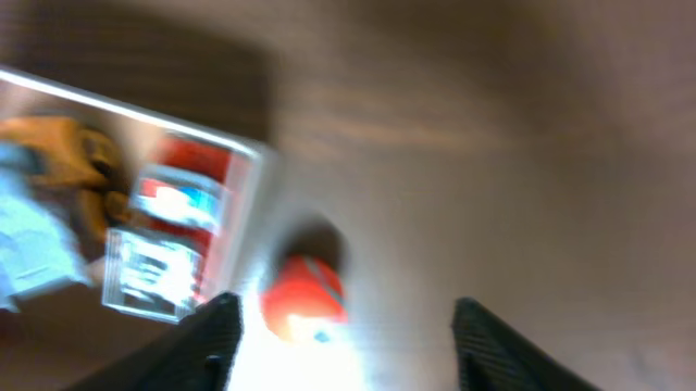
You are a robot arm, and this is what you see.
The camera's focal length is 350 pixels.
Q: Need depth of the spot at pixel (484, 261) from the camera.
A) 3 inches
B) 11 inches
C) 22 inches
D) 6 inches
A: B) 11 inches
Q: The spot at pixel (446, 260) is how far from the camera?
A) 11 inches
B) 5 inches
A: A) 11 inches
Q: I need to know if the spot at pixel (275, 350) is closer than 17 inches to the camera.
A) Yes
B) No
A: A) Yes
